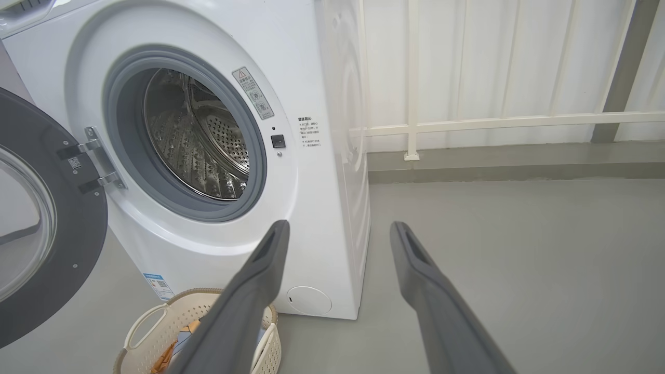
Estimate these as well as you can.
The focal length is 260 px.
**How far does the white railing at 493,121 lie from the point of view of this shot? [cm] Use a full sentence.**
The white railing at 493,121 is at a depth of 104.3 centimetres.

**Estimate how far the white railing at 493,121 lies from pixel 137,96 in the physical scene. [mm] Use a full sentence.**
Going straight from pixel 137,96 to the white railing at 493,121 covers 1198 millimetres.

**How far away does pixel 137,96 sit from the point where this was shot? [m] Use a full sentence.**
Looking through the camera, pixel 137,96 is about 0.478 metres away.

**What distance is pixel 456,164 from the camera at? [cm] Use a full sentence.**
The camera sees pixel 456,164 at a depth of 108.7 centimetres.

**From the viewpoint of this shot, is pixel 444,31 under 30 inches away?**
No.

